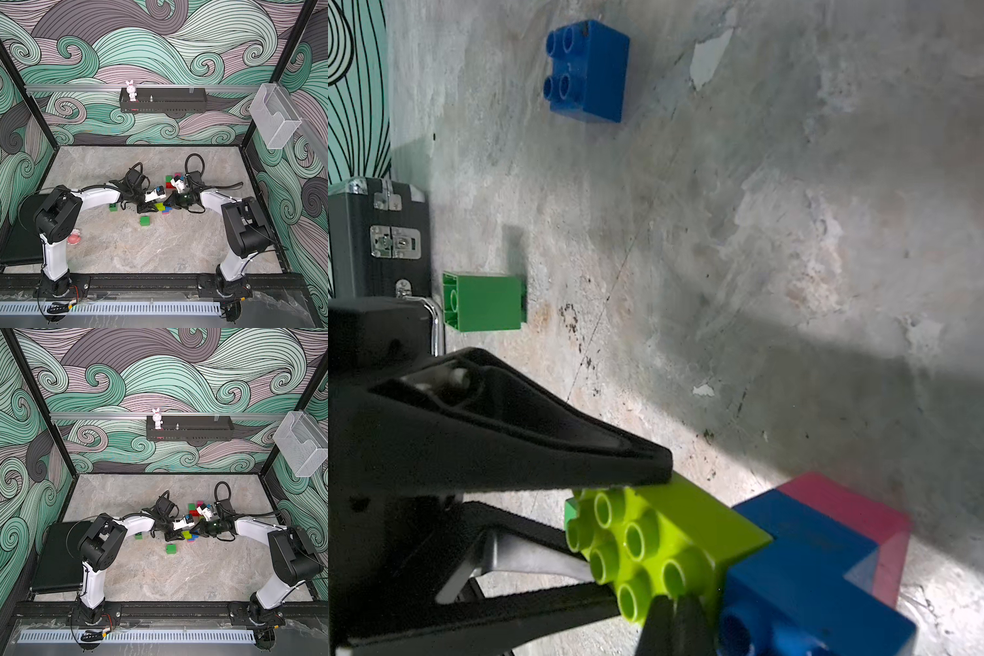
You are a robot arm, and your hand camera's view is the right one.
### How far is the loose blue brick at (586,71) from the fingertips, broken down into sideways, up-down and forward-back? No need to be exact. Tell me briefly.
About 4 cm to the left, 11 cm up and 16 cm forward.

